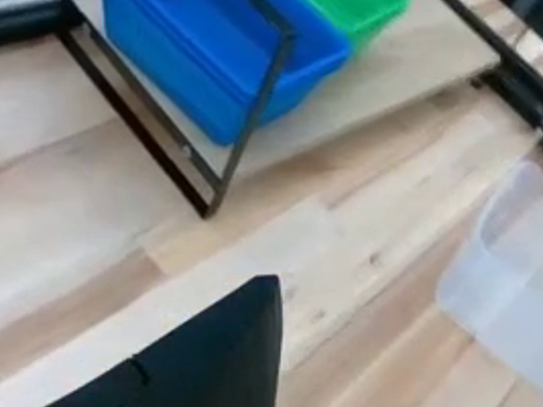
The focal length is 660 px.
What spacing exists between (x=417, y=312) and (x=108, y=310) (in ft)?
0.766

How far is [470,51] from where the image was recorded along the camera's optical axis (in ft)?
2.300

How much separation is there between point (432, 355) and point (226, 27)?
305mm

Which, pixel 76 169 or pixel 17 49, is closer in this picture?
pixel 76 169

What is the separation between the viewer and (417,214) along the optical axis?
1.906 feet

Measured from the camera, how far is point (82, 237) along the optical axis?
1.484 feet

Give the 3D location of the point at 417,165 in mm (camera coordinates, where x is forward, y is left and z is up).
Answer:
(622, -142, 36)

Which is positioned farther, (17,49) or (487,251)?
(487,251)

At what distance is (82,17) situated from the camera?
0.515 metres

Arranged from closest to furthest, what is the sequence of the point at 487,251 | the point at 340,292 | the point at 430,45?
the point at 340,292 < the point at 487,251 < the point at 430,45

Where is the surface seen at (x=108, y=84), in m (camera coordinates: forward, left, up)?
(0.541, 0.126, 0.094)

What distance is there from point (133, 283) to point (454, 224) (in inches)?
11.68

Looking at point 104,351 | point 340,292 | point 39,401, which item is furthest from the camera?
point 340,292

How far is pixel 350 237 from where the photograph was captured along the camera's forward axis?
0.536 m

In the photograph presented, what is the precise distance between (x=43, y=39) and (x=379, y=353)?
357 mm

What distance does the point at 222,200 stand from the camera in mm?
480

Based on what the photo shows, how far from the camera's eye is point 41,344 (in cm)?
40.2

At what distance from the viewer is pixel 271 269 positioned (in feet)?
1.606

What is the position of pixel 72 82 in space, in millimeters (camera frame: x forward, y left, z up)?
(529, 150, 93)

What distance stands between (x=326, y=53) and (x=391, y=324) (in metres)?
0.211

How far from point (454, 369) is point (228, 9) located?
1.100ft

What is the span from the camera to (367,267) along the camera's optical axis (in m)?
0.523

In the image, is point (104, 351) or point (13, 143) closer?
point (104, 351)
